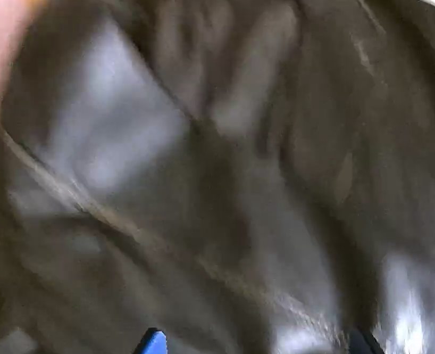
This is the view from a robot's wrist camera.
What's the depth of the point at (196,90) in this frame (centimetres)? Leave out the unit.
27.2
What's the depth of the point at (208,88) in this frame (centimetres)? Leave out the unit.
27.2
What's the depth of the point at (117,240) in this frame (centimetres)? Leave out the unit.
22.8
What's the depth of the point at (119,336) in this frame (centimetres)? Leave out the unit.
19.7
